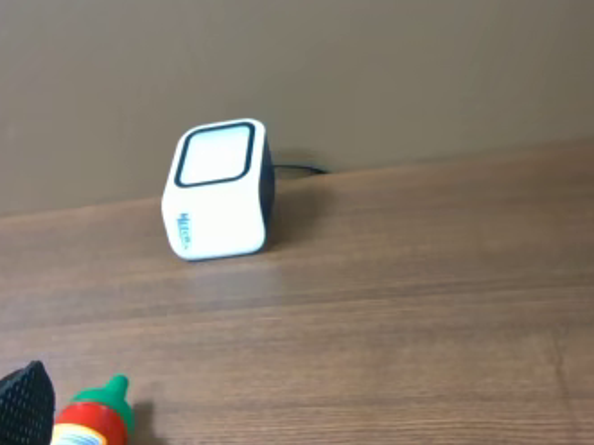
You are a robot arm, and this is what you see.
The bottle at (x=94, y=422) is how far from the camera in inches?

12 inches

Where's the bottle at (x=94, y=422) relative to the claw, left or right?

left

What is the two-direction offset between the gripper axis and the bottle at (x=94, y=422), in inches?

left 5 inches and down 7 inches

